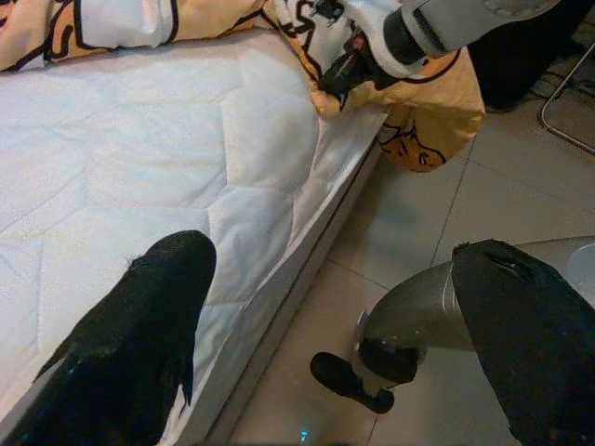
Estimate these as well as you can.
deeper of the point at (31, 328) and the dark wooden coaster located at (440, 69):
not in the image
the point at (123, 164) vs the tiled floor located at (438, 242) farther:
the tiled floor located at (438, 242)
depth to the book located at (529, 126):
not in this picture
the point at (238, 229) vs the point at (458, 279) closest:
the point at (458, 279)
shallower of the point at (246, 171) and the point at (310, 217):
the point at (246, 171)
